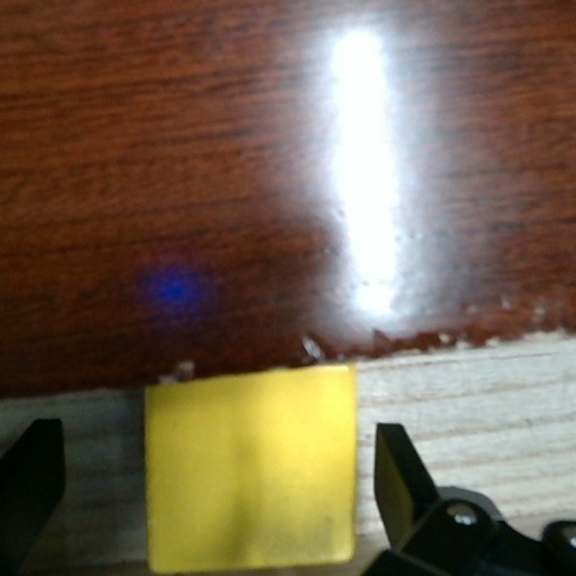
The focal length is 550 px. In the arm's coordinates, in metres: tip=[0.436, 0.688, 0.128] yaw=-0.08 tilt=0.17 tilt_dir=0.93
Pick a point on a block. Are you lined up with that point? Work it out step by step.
Block: pixel (249, 469)
Going straight down, the gripper lands at: (225, 437)
Offset right in the image ~ 0.005 m
Offset up in the image ~ 0.005 m (measured parallel to the ground, though from here the point appears below the landing spot)
Image right, in the arm's axes = (cos(yaw), sin(yaw)) = (cos(-0.08), sin(-0.08)) = (0.997, -0.080)
Image up, in the arm's axes = (-sin(yaw), cos(yaw)) = (0.080, 0.997)
Move = offset right * image right + offset up * image up = 0.005 * (0.997, -0.080) + 0.005 * (0.080, 0.997) = (0.005, 0.005) m
Target = tip + move = (0.436, 0.688) + (0.005, 0.005) = (0.441, 0.693) m
Distance to move = sqrt(0.005**2 + 0.005**2) = 0.007 m
Lined up (within 0.02 m)? 0.007 < 0.02, so yes
